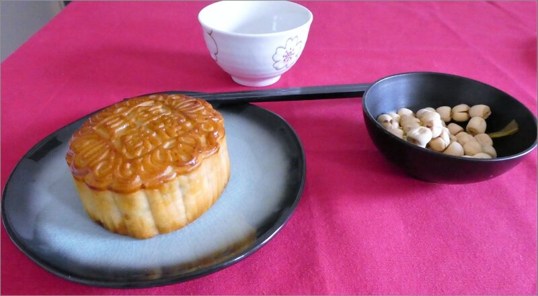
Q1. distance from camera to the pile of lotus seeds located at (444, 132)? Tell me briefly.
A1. Somewhere near 27.1cm.

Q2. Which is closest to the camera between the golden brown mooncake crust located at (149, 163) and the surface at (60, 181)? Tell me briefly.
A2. Should be the golden brown mooncake crust located at (149, 163).

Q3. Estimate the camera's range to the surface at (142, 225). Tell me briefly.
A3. Estimated at 23.5cm.

